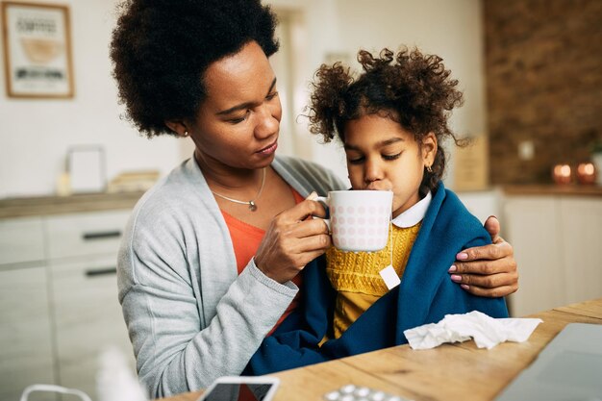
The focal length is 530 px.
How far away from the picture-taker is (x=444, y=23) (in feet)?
15.1

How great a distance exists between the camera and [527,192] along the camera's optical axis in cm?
371

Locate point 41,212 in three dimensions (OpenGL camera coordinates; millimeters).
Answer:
(-1256, -56, -2562)

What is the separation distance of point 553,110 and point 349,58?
64.2 inches

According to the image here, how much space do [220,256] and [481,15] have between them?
440 centimetres

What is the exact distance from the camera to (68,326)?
101 inches

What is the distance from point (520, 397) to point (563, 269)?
3217mm

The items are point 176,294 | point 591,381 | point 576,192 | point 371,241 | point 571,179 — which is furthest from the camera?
point 571,179

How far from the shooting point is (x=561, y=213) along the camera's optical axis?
3412 millimetres

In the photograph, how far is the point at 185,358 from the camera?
1.01 m

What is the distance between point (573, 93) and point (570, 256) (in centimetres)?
132

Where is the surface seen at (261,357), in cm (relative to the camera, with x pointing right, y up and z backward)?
(-8, -31, -104)

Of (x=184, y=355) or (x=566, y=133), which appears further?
(x=566, y=133)

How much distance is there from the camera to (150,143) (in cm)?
341

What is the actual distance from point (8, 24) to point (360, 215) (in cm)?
299

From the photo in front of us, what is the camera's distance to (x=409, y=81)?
125cm

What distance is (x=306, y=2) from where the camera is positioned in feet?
13.0

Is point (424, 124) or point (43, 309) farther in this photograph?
point (43, 309)

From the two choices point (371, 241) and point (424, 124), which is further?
point (424, 124)

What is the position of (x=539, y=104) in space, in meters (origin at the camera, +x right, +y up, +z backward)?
(1.89, 0.77, -4.21)

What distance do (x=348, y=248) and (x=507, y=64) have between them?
4.16 metres

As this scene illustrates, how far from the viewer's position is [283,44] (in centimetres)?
416

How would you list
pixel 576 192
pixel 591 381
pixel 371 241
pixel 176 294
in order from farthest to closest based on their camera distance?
pixel 576 192 → pixel 176 294 → pixel 371 241 → pixel 591 381
